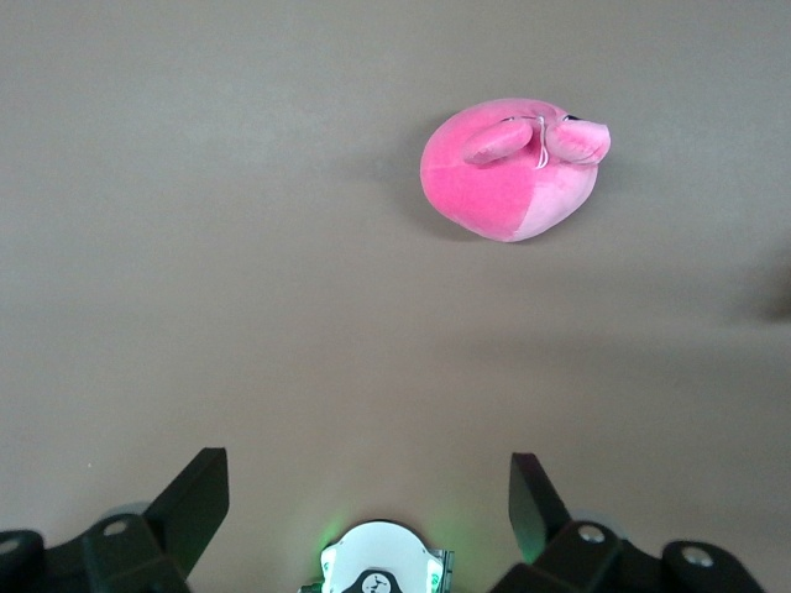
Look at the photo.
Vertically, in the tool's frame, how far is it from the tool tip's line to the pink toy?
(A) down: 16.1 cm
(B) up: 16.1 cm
(B)
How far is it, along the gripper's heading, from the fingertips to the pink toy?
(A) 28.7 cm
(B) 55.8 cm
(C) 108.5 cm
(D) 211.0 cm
(A)
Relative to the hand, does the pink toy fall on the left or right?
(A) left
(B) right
(B)
